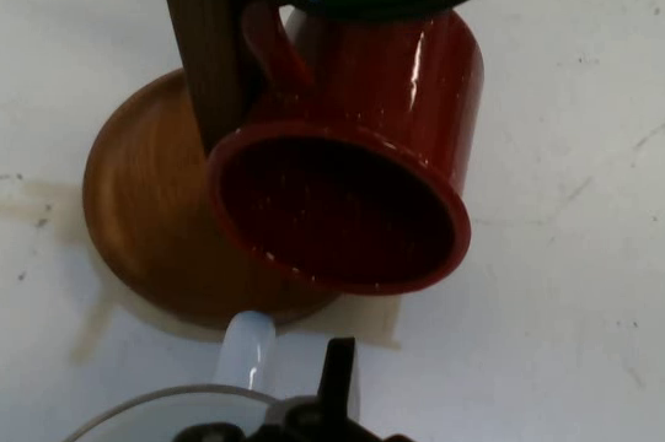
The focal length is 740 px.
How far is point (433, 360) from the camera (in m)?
0.339
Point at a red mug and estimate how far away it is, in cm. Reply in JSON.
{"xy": [336, 186], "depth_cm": 32.4}
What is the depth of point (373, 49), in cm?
26.1
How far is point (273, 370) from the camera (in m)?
0.333
